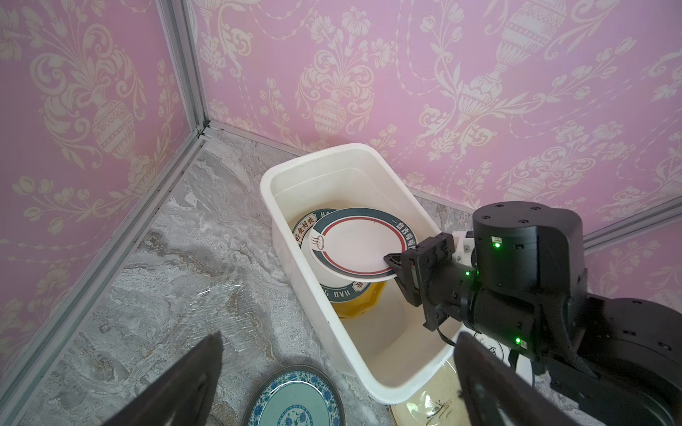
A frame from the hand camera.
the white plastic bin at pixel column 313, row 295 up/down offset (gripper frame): 12.8 cm down.
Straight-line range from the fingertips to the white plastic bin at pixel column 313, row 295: 20.2 cm.
